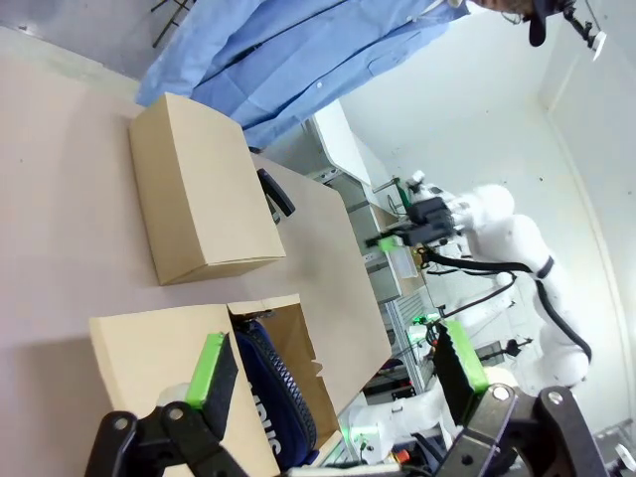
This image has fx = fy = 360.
1. Where along the depth axis is the spot at (452, 151), counting from the camera?
(1) 663.7 centimeters
(2) 337.7 centimeters
(2) 337.7 centimeters
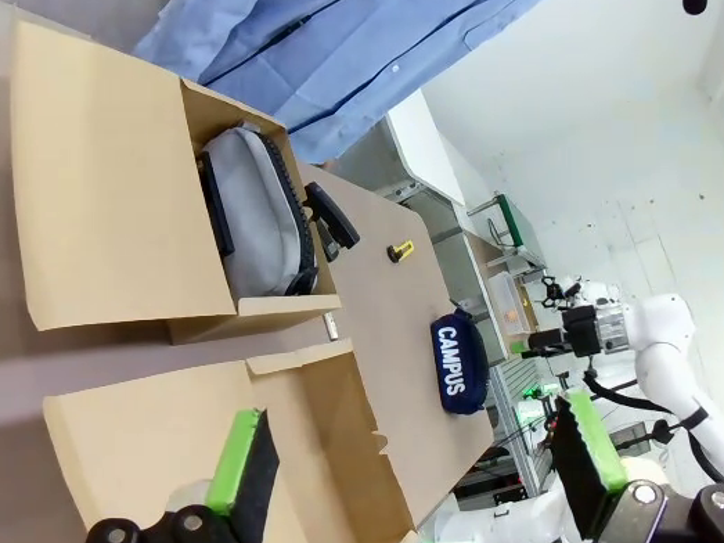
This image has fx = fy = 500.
2. Where along the depth axis is the grey pouch at (259, 216), counting from the camera?
(1) 83.2 centimeters
(2) 49.6 centimeters
(2) 49.6 centimeters
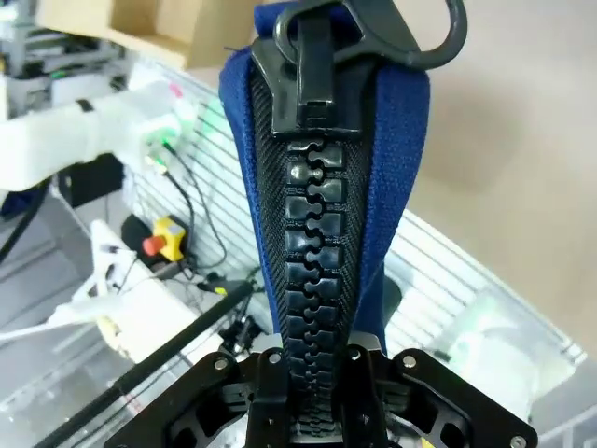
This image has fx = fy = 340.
3. Where along the depth axis is the zip teeth at (312, 243), counting from the camera?
(1) 14.8 centimeters
(2) 7.6 centimeters
(2) 7.6 centimeters
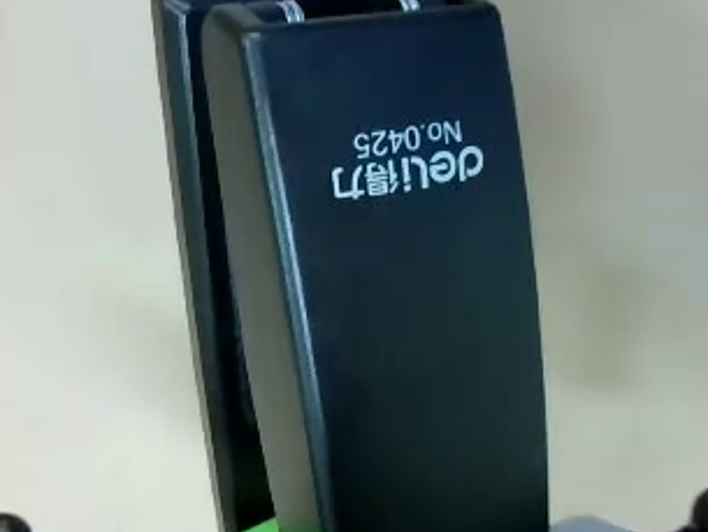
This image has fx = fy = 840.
4. Where along the depth axis is the black stapler at (374, 370), counting from the camera?
(1) 20.2 centimeters
(2) 9.3 centimeters
(2) 9.3 centimeters
